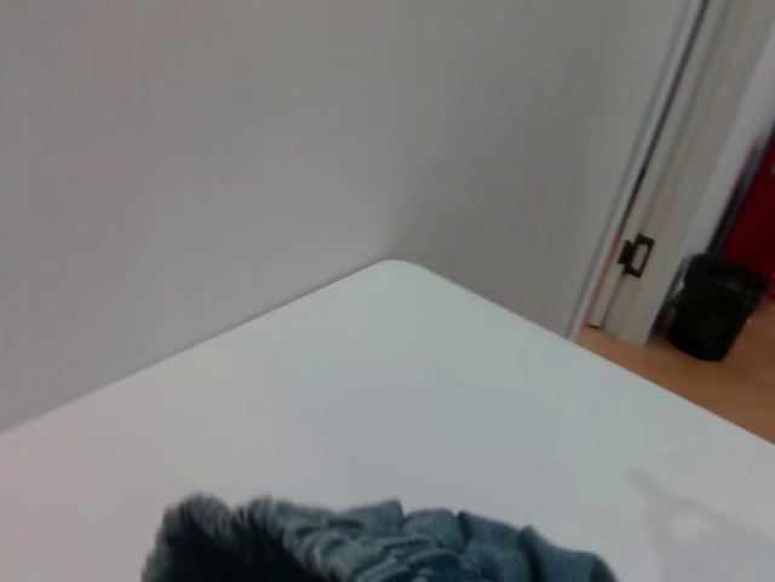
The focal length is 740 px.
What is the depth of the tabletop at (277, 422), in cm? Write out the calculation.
Physical span ≈ 46.0 cm
Endpoints: (27, 422), (727, 422)
Span in pixels = 727 - 27 = 700 px
Depth = focal length * physical span / span in pixels = 740 * 46.0 / 700 = 48.6 cm
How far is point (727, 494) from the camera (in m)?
0.46
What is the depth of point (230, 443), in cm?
42.1
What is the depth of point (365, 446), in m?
0.44
